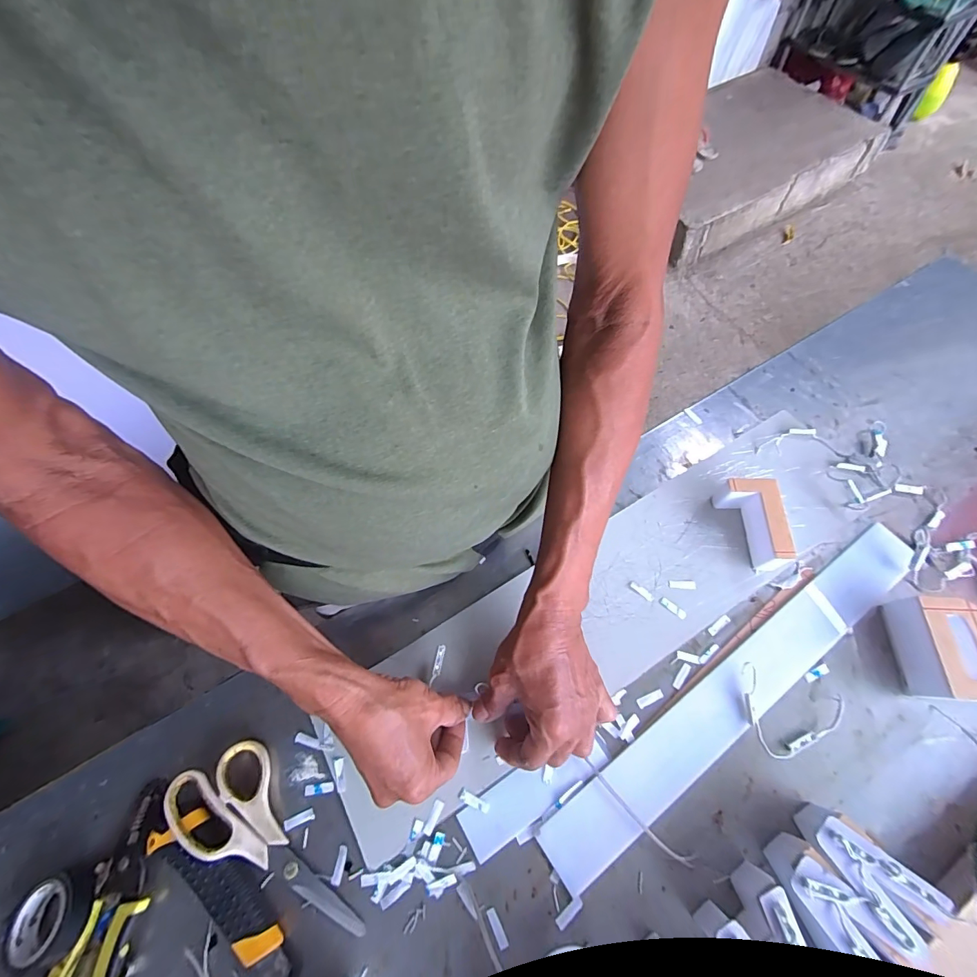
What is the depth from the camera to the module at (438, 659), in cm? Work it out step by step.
Edge pixels: (442, 644), (434, 678)
Real size across the line of sight ≈ 3.1 cm
Size in pixels = √((442 - 434)² + (678 - 644)²) = 35 px
Focal length ≈ 440 px
Depth = focal length × real size / size in pixels = 440 × 3.1 / 35 = 39.0 cm
